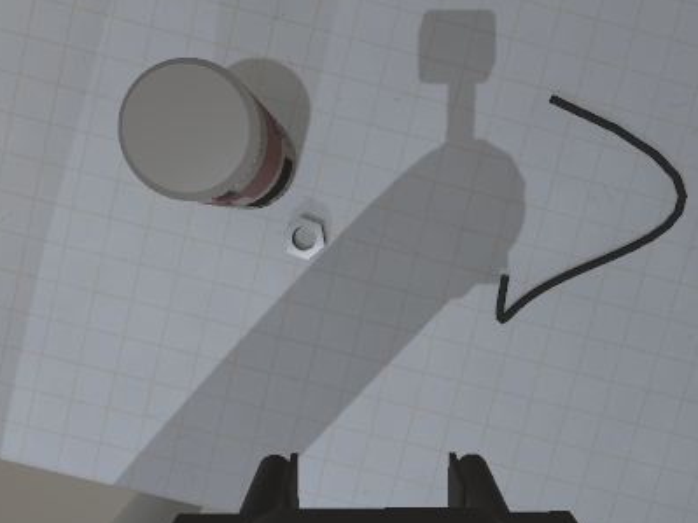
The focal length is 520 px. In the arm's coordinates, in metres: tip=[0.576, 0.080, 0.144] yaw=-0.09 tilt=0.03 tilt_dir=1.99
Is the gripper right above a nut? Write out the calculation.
Nut: pixel (293, 231)
Going straight down, the gripper lands at: (374, 336)
Gap right in the picture: about -0.056 m
Gap up in the picture: about 0.073 m
Picture right, in the arm's axes = (cos(yaw), sin(yaw)) = (cos(-0.09), sin(-0.09)) = (0.996, -0.090)
Picture up, in the arm's axes = (-sin(yaw), cos(yaw)) = (0.090, 0.996)
Move = gap right * picture right + gap up * picture up = -0.056 * (0.996, -0.090) + 0.073 * (0.090, 0.996) = (-0.049, 0.078) m
Goal = tip + move = (0.576, 0.080) + (-0.049, 0.078) = (0.527, 0.158) m
Distance to move = sqrt((-0.049)^2 + 0.078^2) = 0.092 m
Lined up (within 0.02 m)? 0.092 >= 0.02, so no
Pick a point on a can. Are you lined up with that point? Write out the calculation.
Can: pixel (203, 137)
Going straight down, the gripper lands at: (374, 336)
Gap right in the picture: about -0.079 m
Gap up in the picture: about 0.117 m
Picture right, in the arm's axes = (cos(yaw), sin(yaw)) = (cos(-0.09), sin(-0.09)) = (0.996, -0.090)
Picture up, in the arm's axes = (-sin(yaw), cos(yaw)) = (0.090, 0.996)
Move = gap right * picture right + gap up * picture up = -0.079 * (0.996, -0.090) + 0.117 * (0.090, 0.996) = (-0.068, 0.124) m
Goal = tip + move = (0.576, 0.080) + (-0.068, 0.124) = (0.508, 0.204) m
Distance to move = sqrt((-0.068)^2 + 0.124^2) = 0.141 m
Lined up (within 0.02 m)? 0.141 >= 0.02, so no
